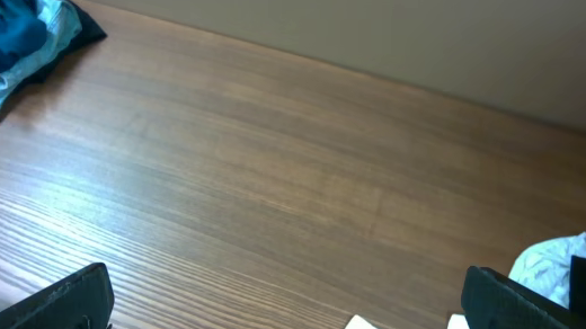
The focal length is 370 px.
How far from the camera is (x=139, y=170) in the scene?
0.62 m

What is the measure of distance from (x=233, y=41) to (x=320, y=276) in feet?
1.85

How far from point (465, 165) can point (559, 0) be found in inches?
12.11

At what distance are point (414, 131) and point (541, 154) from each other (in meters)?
0.26

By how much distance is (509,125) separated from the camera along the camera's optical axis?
75.7 cm

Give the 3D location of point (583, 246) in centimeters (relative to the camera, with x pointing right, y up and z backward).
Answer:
(47.7, -13.4, -59.7)

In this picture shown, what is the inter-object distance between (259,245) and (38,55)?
22.26 inches

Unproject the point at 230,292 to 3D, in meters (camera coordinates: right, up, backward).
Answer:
(-0.089, -0.181, -0.526)

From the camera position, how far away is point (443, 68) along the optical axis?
740mm

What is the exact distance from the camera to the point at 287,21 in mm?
762

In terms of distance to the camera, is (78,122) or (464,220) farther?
(78,122)

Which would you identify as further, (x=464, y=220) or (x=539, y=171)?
(x=539, y=171)

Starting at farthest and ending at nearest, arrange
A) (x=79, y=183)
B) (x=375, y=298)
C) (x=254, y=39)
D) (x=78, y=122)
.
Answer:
(x=254, y=39) → (x=78, y=122) → (x=79, y=183) → (x=375, y=298)

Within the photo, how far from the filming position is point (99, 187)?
0.60 m

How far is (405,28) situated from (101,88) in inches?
24.00

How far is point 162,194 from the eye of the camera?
1.982 feet

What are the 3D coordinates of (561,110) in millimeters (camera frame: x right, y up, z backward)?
(553, 110, -737)

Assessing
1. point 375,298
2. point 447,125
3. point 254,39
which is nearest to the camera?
point 375,298

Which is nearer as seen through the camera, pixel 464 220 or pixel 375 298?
pixel 375 298

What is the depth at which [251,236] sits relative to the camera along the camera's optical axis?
1.891 feet

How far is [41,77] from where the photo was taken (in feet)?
2.35

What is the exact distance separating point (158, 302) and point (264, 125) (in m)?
0.35

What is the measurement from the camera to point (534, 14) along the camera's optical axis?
59.7 centimetres
